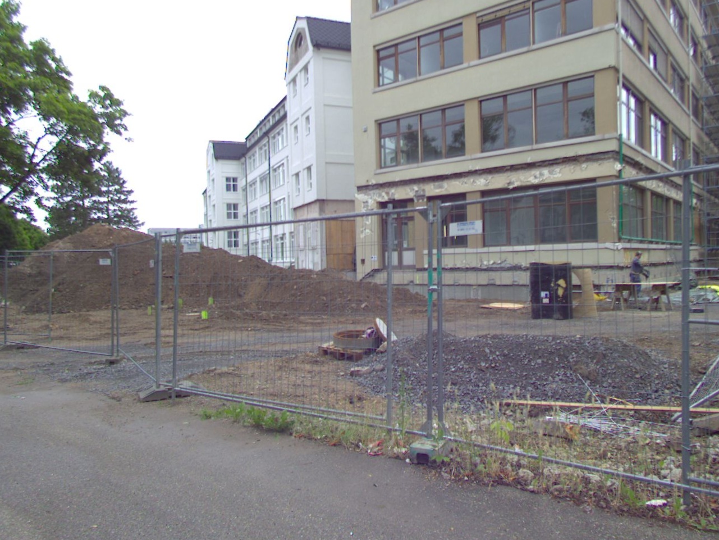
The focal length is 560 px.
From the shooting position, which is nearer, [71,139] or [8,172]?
[71,139]

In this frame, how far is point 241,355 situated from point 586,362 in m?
6.17

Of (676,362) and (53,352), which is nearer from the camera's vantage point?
(676,362)

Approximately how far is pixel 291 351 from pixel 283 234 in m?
53.4

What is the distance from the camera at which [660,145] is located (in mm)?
30500

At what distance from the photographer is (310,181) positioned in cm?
4260

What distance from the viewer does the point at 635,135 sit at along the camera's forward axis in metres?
26.0

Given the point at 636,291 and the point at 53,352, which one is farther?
the point at 636,291

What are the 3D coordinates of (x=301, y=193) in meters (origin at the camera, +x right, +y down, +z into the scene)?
(-4.63, -5.95, 44.61)

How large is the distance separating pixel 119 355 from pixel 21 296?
1794cm

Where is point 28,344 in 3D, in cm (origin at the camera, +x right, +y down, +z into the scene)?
(-692, 151, 1160)

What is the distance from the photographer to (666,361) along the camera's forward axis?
7.42m

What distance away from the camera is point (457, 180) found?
26.7 m

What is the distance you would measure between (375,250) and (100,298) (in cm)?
1406

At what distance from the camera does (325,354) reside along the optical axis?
8.90 meters

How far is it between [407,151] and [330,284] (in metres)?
17.6

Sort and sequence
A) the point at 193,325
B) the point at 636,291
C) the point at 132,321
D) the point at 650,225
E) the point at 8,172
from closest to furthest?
the point at 193,325
the point at 132,321
the point at 636,291
the point at 8,172
the point at 650,225

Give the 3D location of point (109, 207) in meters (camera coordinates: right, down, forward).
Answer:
(-34.91, -8.51, 77.34)

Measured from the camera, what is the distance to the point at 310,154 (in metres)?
42.5

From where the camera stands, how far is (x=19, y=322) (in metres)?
16.4

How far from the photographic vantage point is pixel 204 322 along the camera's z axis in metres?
16.0

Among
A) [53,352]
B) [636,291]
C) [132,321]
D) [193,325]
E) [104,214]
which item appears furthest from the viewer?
[104,214]

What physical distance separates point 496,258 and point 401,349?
18650 millimetres
